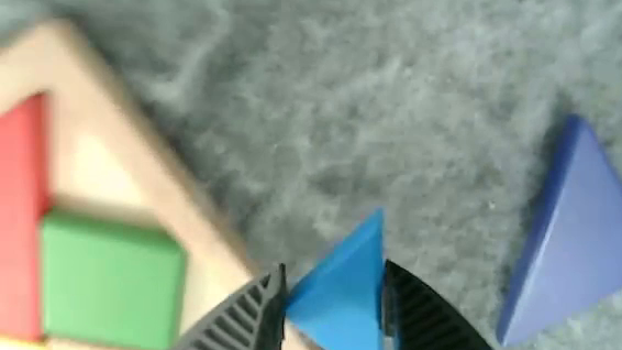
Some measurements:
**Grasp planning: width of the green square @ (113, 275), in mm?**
Looks like 35 mm.

